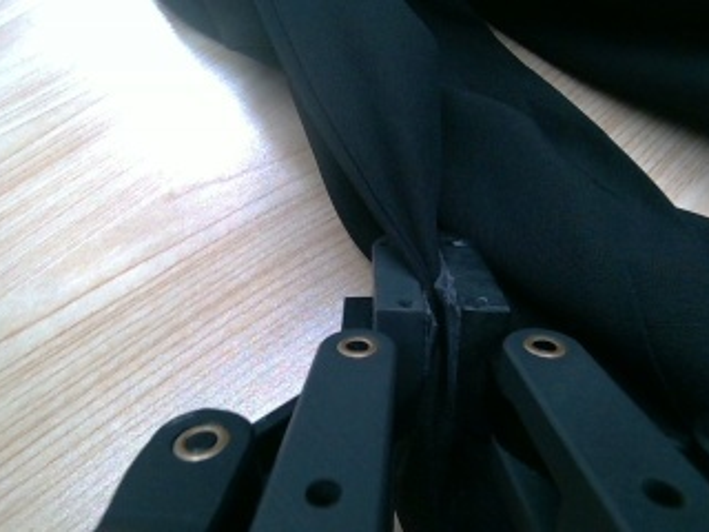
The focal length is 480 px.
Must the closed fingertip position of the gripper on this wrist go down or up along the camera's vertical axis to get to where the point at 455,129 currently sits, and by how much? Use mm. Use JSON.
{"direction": "up", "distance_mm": 34}

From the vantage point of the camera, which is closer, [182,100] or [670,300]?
[670,300]

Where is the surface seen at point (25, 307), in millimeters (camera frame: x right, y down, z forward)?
(-84, 11, 126)

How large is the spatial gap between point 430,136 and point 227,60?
0.100m

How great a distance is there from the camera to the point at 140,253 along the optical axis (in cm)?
13.0

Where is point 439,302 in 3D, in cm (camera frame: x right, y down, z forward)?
(1.5, 0.6, 8.3)

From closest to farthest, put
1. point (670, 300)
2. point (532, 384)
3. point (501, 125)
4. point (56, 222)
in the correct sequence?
1. point (532, 384)
2. point (670, 300)
3. point (501, 125)
4. point (56, 222)

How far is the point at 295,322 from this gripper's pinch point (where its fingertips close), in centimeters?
3.1

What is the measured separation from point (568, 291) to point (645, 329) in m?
0.014

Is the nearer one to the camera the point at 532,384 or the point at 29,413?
the point at 532,384

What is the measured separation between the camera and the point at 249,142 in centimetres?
14.6

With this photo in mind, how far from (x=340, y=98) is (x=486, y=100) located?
0.039m

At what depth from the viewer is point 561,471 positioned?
0.177 feet

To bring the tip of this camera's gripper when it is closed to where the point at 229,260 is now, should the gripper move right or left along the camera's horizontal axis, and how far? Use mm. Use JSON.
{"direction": "left", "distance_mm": 47}

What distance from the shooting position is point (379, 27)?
10.3 centimetres

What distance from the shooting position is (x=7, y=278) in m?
0.131

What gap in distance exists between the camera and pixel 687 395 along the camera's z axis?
0.080 metres

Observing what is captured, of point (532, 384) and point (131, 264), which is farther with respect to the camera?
point (131, 264)

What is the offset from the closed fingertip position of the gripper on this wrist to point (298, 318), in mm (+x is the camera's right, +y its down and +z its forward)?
(-28, 10, 5)

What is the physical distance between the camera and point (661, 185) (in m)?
0.123

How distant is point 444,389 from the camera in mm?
81

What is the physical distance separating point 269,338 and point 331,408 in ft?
0.187

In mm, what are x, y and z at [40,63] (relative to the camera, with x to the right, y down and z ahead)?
(-112, -73, 176)

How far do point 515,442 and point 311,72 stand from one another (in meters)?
0.082

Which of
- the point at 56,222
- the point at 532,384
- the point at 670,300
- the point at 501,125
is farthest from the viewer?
the point at 56,222

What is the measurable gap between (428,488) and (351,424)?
1.15 inches

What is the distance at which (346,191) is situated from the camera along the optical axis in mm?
108
